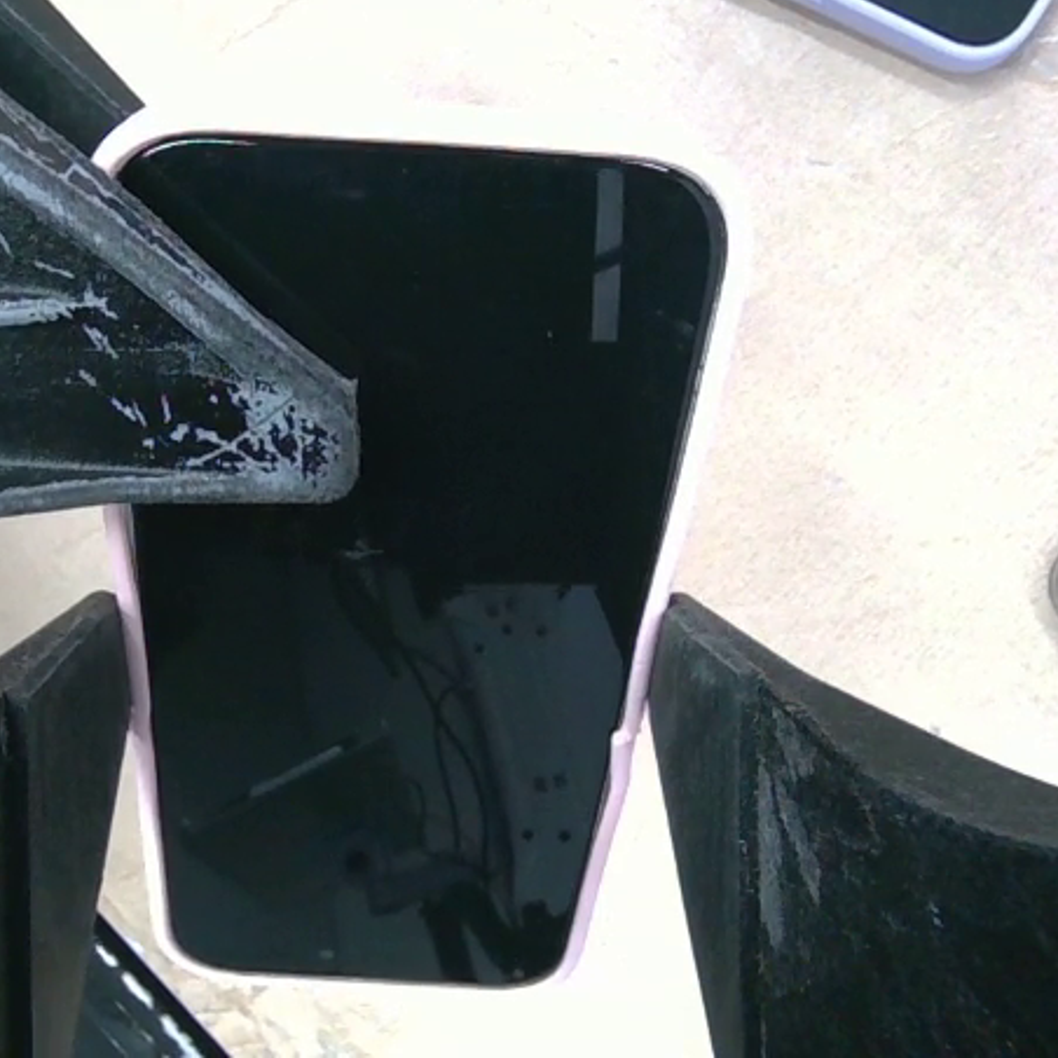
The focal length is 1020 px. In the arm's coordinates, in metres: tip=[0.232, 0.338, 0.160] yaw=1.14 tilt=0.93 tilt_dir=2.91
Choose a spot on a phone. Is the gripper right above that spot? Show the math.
Phone: pixel (422, 520)
Where the gripper would land: (391, 616)
Error right in the image ≈ 0.009 m
Error up in the image ≈ 0.014 m
Image right, in the arm's axes = (cos(yaw), sin(yaw)) = (cos(1.14), sin(1.14)) = (0.418, 0.909)
Image up, in the arm's axes = (-sin(yaw), cos(yaw)) = (-0.909, 0.418)
Move = error right × image right + error up × image up = 0.009 × (0.418, 0.909) + 0.014 × (-0.909, 0.418) = (-0.009, 0.014) m
Goal = tip + move = (0.232, 0.338) + (-0.009, 0.014) = (0.223, 0.352) m
Distance to move = √((-0.009)² + 0.014²) = 0.017 m
Lined up (within 0.02 m)? 0.017 < 0.02, so yes
